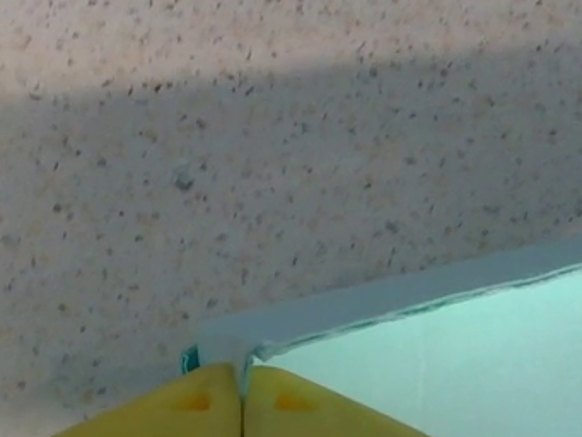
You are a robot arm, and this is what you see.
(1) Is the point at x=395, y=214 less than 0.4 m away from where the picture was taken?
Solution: Yes.
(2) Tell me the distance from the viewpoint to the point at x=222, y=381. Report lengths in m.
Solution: Around 0.09 m.
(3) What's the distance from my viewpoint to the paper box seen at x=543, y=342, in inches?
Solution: Around 5 in.
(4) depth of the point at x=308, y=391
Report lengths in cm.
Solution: Around 8 cm.
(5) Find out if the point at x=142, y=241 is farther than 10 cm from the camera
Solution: Yes.
